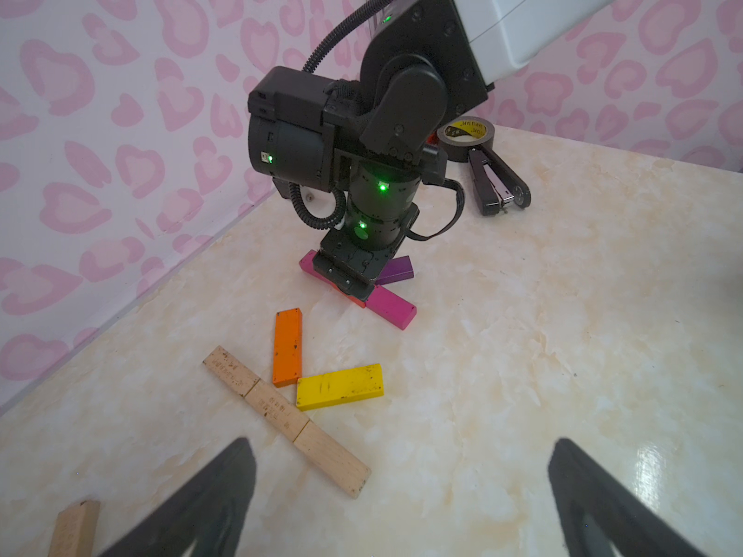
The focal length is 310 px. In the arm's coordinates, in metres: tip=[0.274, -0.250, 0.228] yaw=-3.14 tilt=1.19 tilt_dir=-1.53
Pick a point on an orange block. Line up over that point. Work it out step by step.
Orange block: pixel (288, 346)
Where the gripper would land: (427, 526)
Error right in the picture ≈ -0.152 m
Error up in the picture ≈ 0.157 m
Picture right, in the arm's axes = (cos(yaw), sin(yaw)) = (cos(-3.14), sin(-3.14)) = (-1.000, -0.002)
Picture up, in the arm's axes = (-sin(yaw), cos(yaw)) = (0.002, -1.000)
Move = error right × picture right + error up × picture up = -0.152 × (-1.000, -0.002) + 0.157 × (0.002, -1.000) = (0.152, -0.157) m
Goal = tip + move = (0.274, -0.250) + (0.152, -0.157) = (0.426, -0.407) m
Distance to move = √(0.152² + (-0.157)²) = 0.219 m
Lined up to begin with (within 0.02 m)? 0.219 ≥ 0.02, so no
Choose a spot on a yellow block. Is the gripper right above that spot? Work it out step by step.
Yellow block: pixel (339, 386)
Where the gripper would land: (427, 526)
Error right in the picture ≈ -0.086 m
Error up in the picture ≈ 0.110 m
Picture right, in the arm's axes = (cos(yaw), sin(yaw)) = (cos(-3.14), sin(-3.14)) = (-1.000, -0.002)
Picture up, in the arm's axes = (-sin(yaw), cos(yaw)) = (0.002, -1.000)
Move = error right × picture right + error up × picture up = -0.086 × (-1.000, -0.002) + 0.110 × (0.002, -1.000) = (0.086, -0.110) m
Goal = tip + move = (0.274, -0.250) + (0.086, -0.110) = (0.360, -0.360) m
Distance to move = √(0.086² + (-0.110)²) = 0.140 m
Lined up (within 0.02 m)? 0.140 ≥ 0.02, so no
